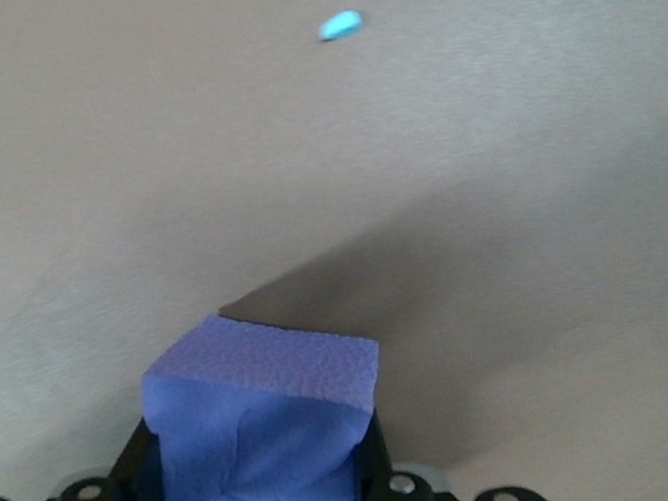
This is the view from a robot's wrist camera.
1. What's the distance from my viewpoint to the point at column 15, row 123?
0.195 metres
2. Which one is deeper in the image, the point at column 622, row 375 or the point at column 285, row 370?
the point at column 622, row 375
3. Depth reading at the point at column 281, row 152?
0.189 metres
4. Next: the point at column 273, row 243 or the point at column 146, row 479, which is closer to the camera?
the point at column 146, row 479
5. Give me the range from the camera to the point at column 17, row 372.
0.208 metres
